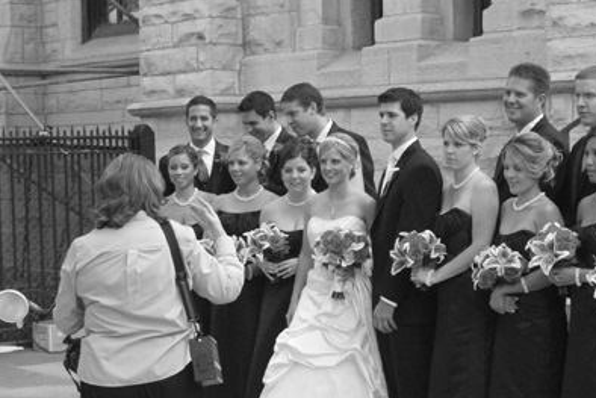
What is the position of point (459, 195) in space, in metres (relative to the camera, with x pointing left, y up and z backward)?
(-0.87, 0.02, -8.29)

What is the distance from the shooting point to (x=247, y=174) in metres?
9.52

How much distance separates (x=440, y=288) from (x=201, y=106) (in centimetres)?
321

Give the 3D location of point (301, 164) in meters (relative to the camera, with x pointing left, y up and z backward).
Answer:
(-0.02, 0.20, -9.11)

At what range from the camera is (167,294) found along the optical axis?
6.39 m

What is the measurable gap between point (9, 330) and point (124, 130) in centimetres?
259

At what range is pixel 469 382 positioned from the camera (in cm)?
796

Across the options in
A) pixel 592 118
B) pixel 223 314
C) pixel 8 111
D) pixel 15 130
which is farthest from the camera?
pixel 8 111

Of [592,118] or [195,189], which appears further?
[195,189]

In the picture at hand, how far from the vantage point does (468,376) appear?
7.98 meters

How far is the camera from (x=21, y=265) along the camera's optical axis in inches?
668

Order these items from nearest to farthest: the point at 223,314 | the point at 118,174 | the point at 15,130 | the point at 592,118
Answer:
the point at 118,174, the point at 592,118, the point at 223,314, the point at 15,130

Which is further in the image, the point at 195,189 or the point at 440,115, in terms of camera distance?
the point at 440,115

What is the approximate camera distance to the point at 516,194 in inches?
317

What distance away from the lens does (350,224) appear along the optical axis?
8.70 meters

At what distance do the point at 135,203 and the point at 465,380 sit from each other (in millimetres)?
2392

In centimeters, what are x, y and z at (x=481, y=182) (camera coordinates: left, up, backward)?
(-97, 9, -812)

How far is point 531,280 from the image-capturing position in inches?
303

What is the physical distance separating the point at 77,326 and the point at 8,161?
30.5 feet

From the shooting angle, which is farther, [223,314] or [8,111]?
[8,111]

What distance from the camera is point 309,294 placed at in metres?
8.74

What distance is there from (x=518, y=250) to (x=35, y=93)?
1345cm

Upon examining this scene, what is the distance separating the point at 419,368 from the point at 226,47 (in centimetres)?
698
